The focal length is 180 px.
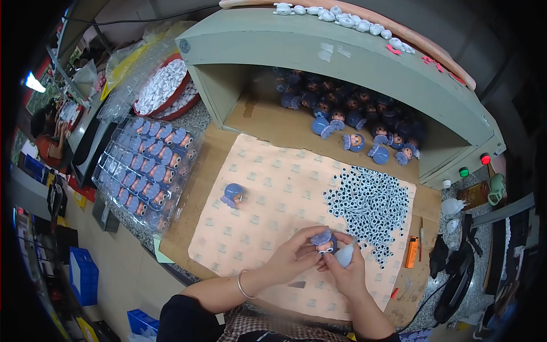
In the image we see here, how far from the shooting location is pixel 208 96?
318 mm

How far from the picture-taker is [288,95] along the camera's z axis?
16.59 inches

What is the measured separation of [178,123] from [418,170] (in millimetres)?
715

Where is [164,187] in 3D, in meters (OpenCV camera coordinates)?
(-0.238, 0.023, 0.305)

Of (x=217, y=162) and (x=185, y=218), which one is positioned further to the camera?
(x=217, y=162)

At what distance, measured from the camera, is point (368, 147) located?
15.25 inches

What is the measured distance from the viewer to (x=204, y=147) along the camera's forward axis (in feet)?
1.36

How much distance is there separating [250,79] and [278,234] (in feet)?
1.44

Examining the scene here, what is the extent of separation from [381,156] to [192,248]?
0.48 metres

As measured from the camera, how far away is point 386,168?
37.8 cm

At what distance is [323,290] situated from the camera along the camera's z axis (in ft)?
0.98

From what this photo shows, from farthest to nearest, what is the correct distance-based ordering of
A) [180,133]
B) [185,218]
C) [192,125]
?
[192,125] → [185,218] → [180,133]

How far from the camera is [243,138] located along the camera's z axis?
42.2cm

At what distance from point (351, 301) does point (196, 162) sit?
445 mm

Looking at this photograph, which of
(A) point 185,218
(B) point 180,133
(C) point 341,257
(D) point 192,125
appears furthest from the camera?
(D) point 192,125

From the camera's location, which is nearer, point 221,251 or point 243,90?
point 221,251

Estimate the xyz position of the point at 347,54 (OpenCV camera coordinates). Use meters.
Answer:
(0.083, -0.149, 0.166)

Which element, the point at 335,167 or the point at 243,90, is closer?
the point at 335,167

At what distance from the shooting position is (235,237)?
0.34 m

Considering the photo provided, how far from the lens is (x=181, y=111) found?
1.420ft

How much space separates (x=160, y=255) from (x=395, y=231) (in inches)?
22.22

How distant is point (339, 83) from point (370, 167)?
0.821 feet

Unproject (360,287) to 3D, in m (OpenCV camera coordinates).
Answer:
(0.138, 0.191, 0.233)
